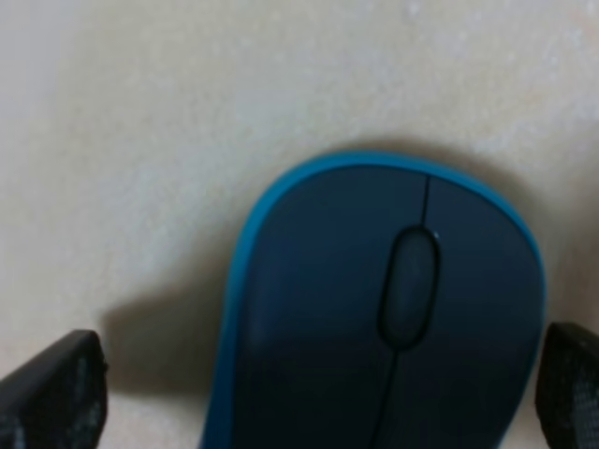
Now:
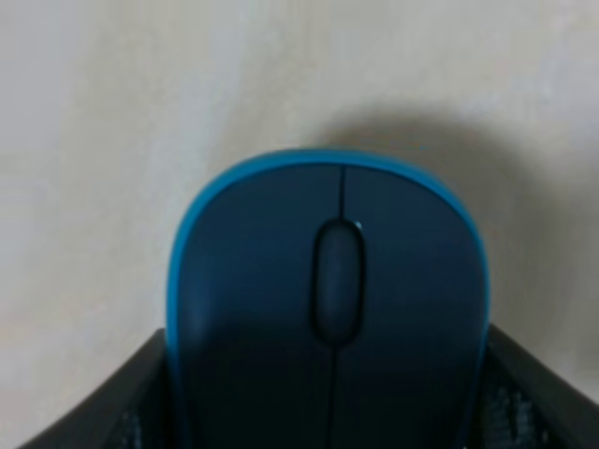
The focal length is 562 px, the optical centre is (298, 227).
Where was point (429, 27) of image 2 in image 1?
[462, 40]
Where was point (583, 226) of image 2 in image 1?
out of view
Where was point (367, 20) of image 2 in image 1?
[390, 32]
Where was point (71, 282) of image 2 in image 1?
[53, 324]
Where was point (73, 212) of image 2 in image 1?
[54, 249]
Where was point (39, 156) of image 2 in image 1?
[15, 186]
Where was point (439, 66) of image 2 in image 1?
[473, 85]
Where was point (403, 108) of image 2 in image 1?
[431, 133]
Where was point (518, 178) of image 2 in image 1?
[560, 211]
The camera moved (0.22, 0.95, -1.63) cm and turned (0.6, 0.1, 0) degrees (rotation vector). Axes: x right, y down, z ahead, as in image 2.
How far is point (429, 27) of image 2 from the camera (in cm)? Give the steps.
In image 1: (462, 40)
Lens distortion: small
With the camera's turn undone = (462, 40) rotated by (-0.6, -0.1, 0) degrees = (460, 47)
Parallax in x = 460 − 429 = 31 px
Pixels from centre = 460 − 298 = 162 px
Depth = (focal length × move right − pixels from centre × move ahead) / parallax = (562 × 0.22 − 162 × (-1.63)) / 31 = (123.64 − (-264.06)) / 31 = 387.7 / 31 = 12.5 cm
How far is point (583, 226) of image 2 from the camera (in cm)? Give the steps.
In image 1: out of view, so can't triangulate
Depth by eye ≈ 13.7 cm
